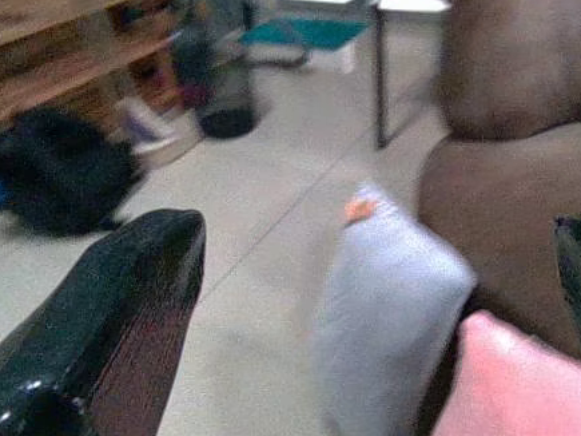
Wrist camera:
The depth of point (136,432) is 7.8 cm.
The actual distance between point (501,121) and point (334,340) is close to 42.6 cm.
The Euclidean distance from point (259,381) to point (576,75) measures 73.9 cm.
Point (334,340) lies at roughly 74.7 cm from the camera.
Of point (518,393) and point (259,381), the one with the larger depth is point (259,381).
The extra depth of point (576,75) over point (172,309) is 73.3 cm.
